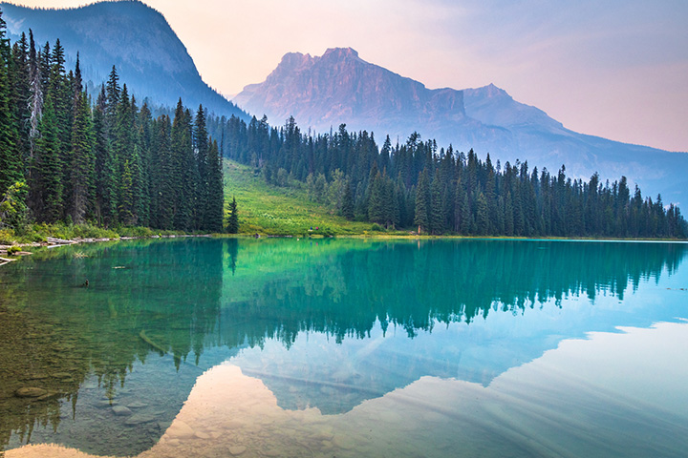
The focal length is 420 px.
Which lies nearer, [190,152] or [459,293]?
[459,293]

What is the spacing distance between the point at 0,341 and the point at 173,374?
202 inches

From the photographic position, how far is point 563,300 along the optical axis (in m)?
21.3

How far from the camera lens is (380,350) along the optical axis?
1153 cm

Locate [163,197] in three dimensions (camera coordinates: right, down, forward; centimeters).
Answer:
(-3009, -535, 6956)

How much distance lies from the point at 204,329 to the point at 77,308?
5408mm

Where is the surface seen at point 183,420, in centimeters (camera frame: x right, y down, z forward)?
(-262, 314, 682)

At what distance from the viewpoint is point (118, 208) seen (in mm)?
61031

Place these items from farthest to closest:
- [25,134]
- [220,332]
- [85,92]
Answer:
[85,92] → [25,134] → [220,332]

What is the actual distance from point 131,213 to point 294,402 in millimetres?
62534

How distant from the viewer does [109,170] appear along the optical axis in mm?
57312

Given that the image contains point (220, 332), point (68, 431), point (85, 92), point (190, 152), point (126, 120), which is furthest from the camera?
point (190, 152)

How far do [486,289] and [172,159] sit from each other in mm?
64329

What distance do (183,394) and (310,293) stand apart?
41.1ft

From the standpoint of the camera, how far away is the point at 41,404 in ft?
23.0

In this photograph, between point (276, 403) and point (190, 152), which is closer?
point (276, 403)

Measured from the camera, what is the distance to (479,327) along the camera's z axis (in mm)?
14750

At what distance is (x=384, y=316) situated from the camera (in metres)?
15.9

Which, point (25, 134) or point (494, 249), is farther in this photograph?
point (494, 249)

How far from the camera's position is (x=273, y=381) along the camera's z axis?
8.93m

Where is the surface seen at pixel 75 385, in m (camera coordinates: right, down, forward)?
(-5.14, 3.00, 7.99)

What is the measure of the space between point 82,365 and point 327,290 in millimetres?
13336

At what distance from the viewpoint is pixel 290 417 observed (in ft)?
23.6
